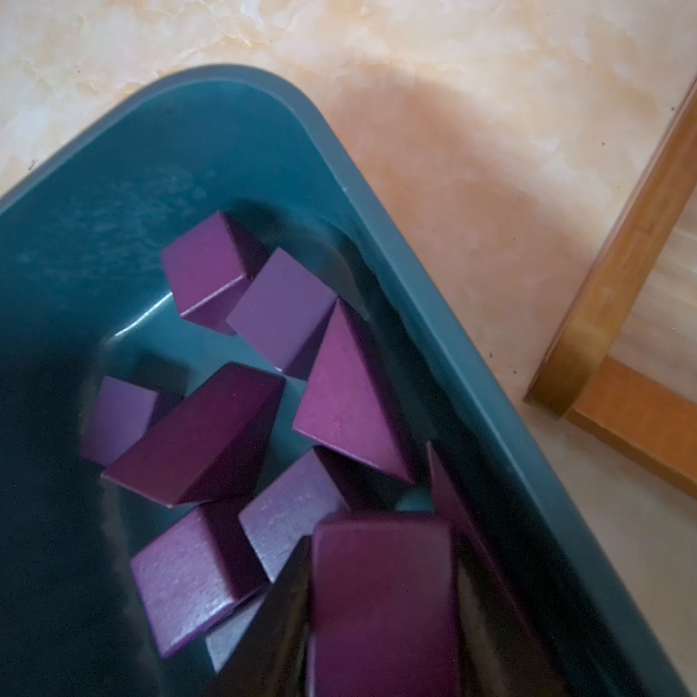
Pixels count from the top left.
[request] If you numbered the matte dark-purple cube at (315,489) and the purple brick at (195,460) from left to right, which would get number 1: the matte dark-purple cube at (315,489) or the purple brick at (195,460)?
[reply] the purple brick
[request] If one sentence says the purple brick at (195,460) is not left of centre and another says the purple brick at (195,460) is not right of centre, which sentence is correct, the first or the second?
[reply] the second
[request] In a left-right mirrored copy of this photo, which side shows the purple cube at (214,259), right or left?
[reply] right
